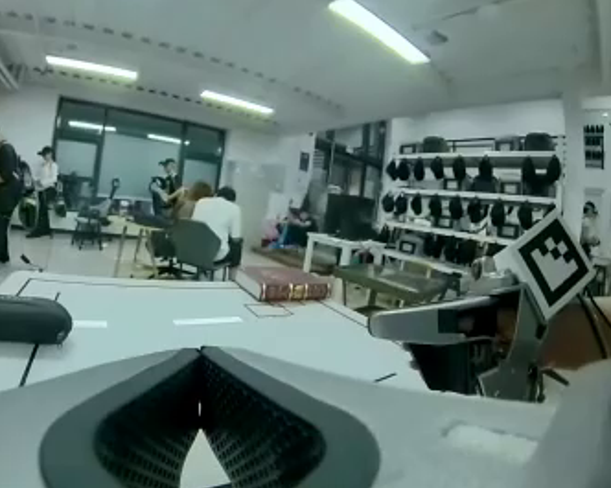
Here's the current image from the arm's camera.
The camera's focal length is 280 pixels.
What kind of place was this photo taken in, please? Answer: It was taken indoors, in a bright workroom or lab with ceiling lights and shelves.
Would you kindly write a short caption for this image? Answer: A gripper's view across a white table in a busy workroom.
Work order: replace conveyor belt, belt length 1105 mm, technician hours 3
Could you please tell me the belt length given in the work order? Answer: 1105 mm
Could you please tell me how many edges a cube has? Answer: 12 edges
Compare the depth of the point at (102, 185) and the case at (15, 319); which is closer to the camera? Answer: The case at (15, 319).
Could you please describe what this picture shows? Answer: A dark gripper reaches over a white table holding a thick red book and a black case, with another gripper bearing a black-and-white square marker at the right and several people in the room behind.
